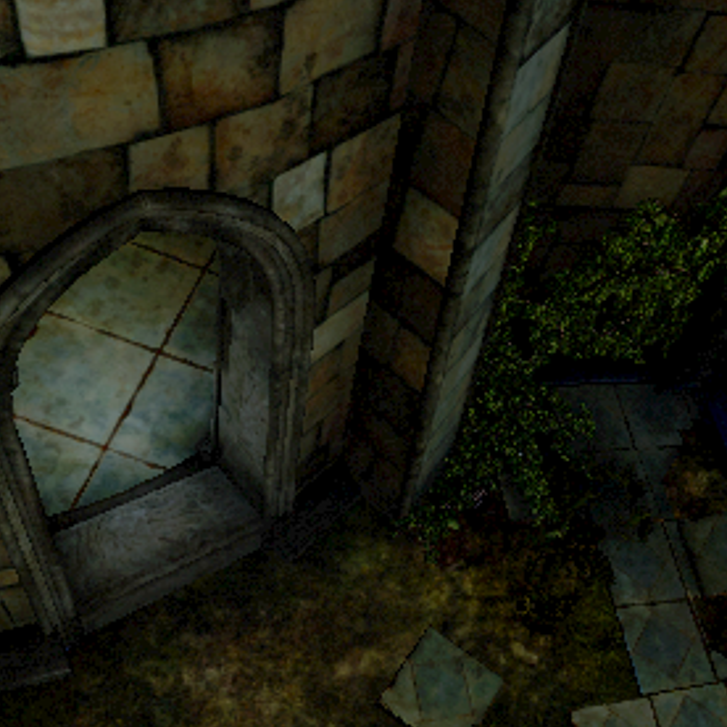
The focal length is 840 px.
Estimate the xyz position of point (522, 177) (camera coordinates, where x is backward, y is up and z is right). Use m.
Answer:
(-5.29, 1.11, 1.00)

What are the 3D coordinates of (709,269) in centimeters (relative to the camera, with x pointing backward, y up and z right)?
(-784, 85, 327)

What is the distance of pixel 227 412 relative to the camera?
650cm

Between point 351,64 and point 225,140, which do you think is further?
point 351,64

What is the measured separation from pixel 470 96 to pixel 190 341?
4.64 meters

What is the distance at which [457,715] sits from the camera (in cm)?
647

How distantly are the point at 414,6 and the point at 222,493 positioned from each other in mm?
4293

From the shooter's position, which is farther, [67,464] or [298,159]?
[67,464]

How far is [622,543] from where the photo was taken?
770cm

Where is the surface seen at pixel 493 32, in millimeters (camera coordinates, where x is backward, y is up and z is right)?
(-4126, 1515, 627)

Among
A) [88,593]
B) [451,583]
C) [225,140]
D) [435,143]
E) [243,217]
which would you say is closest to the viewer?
[225,140]

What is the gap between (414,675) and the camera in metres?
6.61

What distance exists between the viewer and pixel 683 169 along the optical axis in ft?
23.6

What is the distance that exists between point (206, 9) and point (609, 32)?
12.1 ft

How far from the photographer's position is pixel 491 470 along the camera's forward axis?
7.84 metres

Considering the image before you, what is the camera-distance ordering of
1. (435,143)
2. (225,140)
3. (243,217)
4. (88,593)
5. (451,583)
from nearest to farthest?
(225,140)
(243,217)
(435,143)
(88,593)
(451,583)

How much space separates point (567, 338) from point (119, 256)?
4.50 meters

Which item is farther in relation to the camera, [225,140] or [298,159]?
[298,159]

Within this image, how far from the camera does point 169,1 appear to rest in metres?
3.28

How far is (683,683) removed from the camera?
700 cm

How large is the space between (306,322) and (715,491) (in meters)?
5.15

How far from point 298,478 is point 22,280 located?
3.68m

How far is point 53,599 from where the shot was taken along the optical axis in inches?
238
